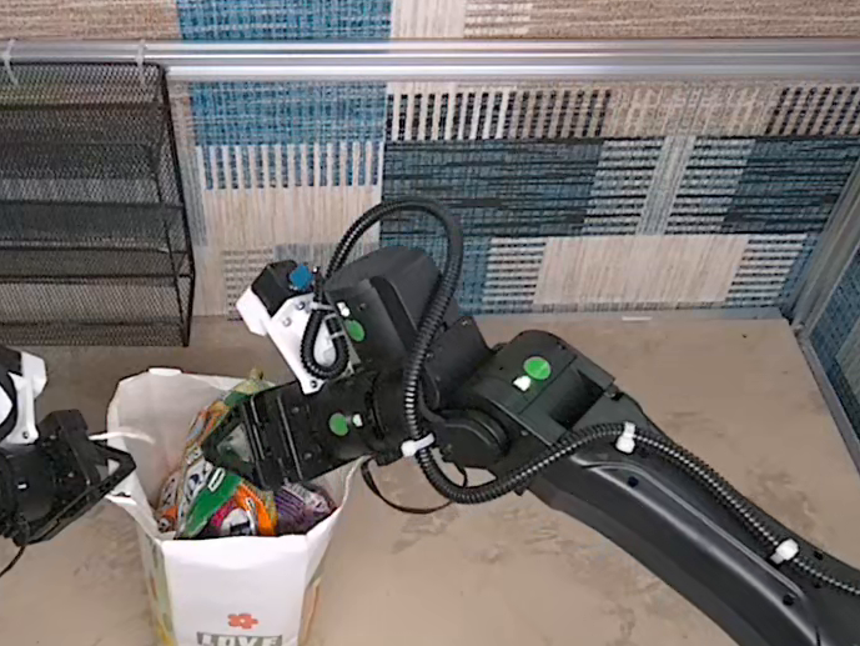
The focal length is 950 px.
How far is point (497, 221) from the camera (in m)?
1.17
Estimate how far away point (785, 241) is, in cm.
121.1
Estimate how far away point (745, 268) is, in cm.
124.1
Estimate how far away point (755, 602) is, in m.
0.48
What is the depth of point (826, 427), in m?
1.15
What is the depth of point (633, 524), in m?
0.51
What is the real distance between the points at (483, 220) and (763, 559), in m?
0.76
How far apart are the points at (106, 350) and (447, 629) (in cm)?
56.6
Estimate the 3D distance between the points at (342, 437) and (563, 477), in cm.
16.5
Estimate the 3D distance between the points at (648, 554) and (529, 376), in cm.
11.5
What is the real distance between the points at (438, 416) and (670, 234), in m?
0.79
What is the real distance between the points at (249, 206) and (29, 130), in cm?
26.4
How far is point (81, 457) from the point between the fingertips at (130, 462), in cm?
10.3
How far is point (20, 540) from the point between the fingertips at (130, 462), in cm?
11.2
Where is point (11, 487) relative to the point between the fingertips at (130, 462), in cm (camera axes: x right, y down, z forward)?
-5.6, 1.1, -13.4
